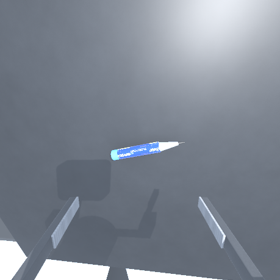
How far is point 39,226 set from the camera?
1.293ft

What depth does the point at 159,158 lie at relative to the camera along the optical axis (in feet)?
0.84

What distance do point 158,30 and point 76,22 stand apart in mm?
110

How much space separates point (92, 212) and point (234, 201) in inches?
11.59

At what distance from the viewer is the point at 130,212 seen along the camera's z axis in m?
0.32

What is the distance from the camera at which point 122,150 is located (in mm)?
245

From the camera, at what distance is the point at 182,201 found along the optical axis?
0.28 m

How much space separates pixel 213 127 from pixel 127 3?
0.651 ft

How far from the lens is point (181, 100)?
0.692ft

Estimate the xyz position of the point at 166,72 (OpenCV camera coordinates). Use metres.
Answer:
(0.036, -0.093, 0.199)

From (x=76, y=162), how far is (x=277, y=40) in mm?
346

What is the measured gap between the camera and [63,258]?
443 millimetres

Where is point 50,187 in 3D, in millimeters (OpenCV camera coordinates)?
(-197, 104, 326)

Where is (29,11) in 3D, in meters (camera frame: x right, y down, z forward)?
(-0.150, -0.173, 0.195)

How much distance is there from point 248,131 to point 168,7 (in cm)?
19.5

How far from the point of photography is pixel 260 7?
159 millimetres

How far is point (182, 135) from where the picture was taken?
0.23m
